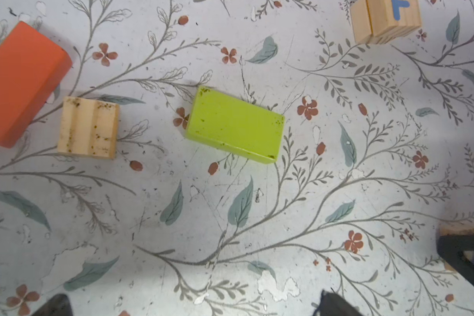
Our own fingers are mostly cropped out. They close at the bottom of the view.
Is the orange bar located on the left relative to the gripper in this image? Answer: Yes.
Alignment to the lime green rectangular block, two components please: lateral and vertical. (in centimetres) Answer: Right 2.0 centimeters and up 3.1 centimeters.
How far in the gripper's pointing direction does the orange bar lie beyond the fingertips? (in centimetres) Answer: About 7.9 centimeters.
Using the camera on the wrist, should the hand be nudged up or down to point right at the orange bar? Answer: Up.
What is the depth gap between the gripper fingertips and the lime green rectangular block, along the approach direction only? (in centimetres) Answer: About 9.4 centimeters.
